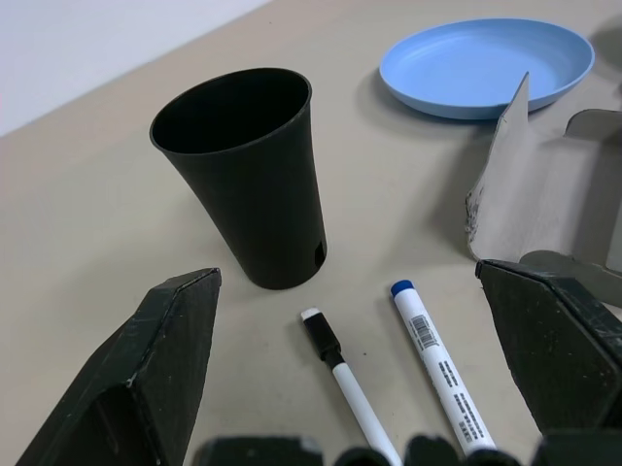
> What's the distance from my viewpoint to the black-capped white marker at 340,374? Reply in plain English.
The depth is 197 millimeters.
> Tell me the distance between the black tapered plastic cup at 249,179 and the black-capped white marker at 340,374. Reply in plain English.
~109 millimeters
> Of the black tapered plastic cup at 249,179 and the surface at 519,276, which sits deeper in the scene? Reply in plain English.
It's the black tapered plastic cup at 249,179.
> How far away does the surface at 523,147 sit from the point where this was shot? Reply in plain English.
Roughly 287 millimeters from the viewpoint.
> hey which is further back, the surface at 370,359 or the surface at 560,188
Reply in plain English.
That would be the surface at 560,188.
